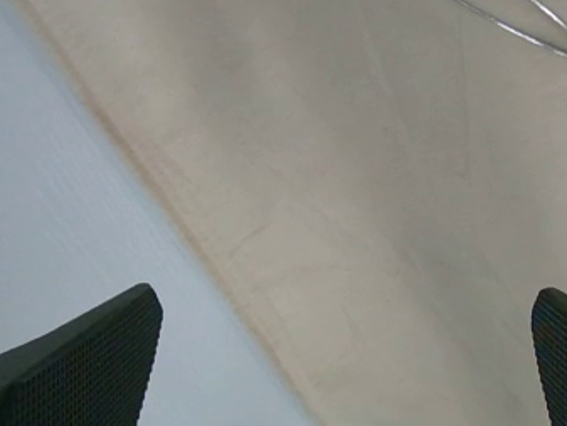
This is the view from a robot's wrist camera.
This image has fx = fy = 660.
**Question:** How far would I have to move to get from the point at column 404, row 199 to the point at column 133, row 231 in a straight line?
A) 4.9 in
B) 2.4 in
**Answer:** A

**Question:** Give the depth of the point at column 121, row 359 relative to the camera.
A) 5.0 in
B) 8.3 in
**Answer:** A

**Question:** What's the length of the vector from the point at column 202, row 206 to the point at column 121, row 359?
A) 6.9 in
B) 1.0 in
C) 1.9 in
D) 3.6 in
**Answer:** A

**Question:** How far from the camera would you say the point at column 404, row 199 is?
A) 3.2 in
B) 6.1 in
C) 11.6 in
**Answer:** C

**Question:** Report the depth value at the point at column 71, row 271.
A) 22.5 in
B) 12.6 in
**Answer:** B

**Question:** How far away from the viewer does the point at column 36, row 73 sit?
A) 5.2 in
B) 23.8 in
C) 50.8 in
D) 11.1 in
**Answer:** D

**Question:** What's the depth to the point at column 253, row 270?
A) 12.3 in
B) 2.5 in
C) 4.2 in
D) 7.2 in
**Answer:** A

